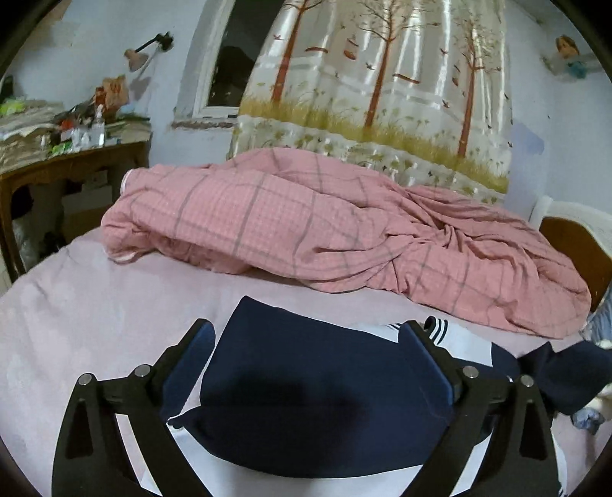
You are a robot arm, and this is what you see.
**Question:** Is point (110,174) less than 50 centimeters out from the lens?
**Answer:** no

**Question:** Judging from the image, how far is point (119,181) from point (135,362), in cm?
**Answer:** 131 centimeters

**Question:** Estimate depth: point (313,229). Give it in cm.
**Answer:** 44 centimeters

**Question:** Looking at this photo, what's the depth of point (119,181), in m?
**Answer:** 1.01 meters

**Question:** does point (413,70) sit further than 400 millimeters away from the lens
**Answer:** yes

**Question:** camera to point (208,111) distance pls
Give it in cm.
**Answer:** 107 centimeters

